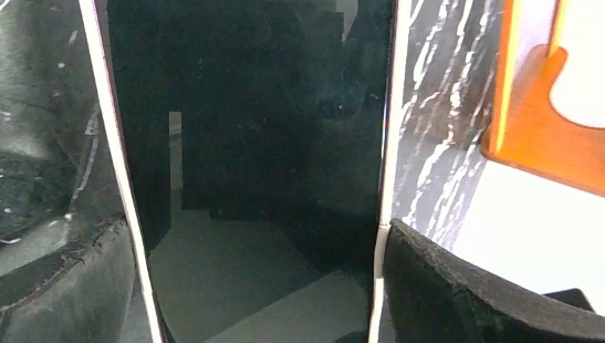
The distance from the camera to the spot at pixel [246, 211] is 13.4 cm.
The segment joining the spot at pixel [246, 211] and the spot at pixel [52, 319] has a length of 6.0 cm.
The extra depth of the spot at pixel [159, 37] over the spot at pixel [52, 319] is 2.7 cm.
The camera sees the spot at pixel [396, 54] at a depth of 11.9 cm.
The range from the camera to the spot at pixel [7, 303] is 7.7 cm.
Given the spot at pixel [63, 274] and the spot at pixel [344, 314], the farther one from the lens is the spot at pixel [344, 314].
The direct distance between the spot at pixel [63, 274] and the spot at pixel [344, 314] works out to 8.8 cm.
